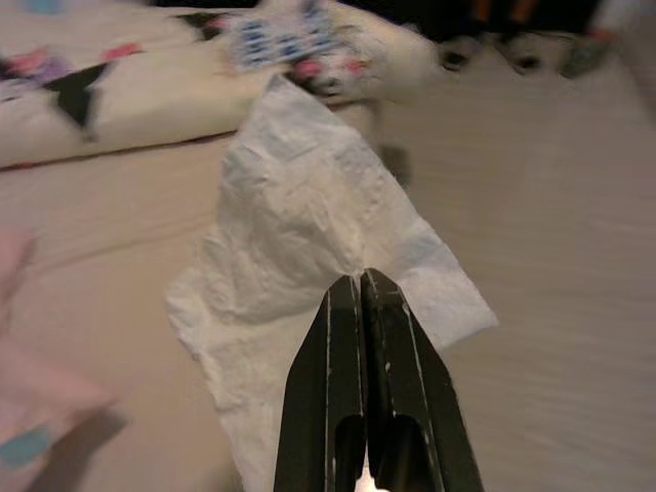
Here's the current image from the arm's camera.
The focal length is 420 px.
Could you estimate how far the crumpled white tissue seen at (309, 227) is from the camera? Roughly is fine. Don't use digits. Answer: thirteen centimetres
Compute the norm of the vector from the point at (322, 336) to the crumpled white tissue seen at (309, 227). Roughly is fine. Don't use digits. Answer: five centimetres
Find which of the point at (322, 336) and the point at (182, 449) lies farther from the camera. Answer: the point at (182, 449)
Does the gap between the lens and the point at (141, 440) exceed 70 centimetres? Write 1 for yes and 0 for no. Answer: 0
In the actual world, the point at (497, 371) is how far from the point at (255, 460)? Roughly is fine. Don't use digits. Answer: eighty-seven centimetres
